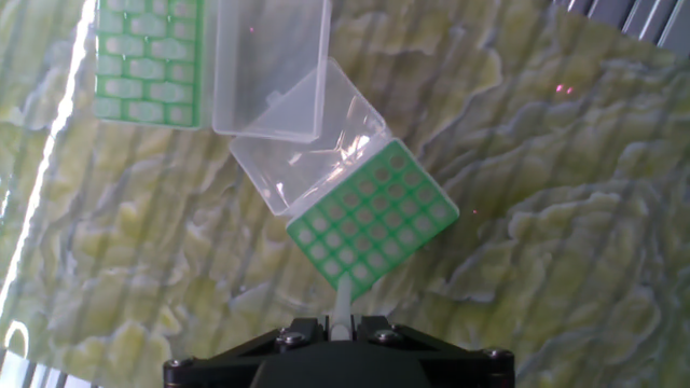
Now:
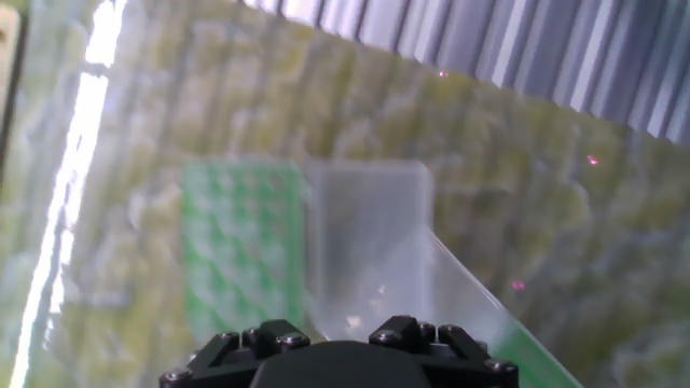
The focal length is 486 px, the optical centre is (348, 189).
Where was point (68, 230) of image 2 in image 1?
out of view
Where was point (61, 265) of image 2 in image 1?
out of view
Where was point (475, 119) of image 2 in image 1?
out of view
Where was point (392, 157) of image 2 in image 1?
out of view
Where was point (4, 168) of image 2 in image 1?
out of view
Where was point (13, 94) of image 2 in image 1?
out of view
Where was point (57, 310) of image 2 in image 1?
out of view
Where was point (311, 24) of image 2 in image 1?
out of view
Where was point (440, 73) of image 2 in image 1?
out of view
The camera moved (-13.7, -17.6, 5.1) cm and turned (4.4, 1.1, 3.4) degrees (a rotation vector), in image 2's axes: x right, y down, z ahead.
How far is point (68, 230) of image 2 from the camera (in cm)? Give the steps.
Match in image 1: out of view, so can't triangulate
Depth: about 47.9 cm
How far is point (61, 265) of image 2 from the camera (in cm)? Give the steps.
Match in image 1: out of view, so can't triangulate
Depth: about 48.2 cm
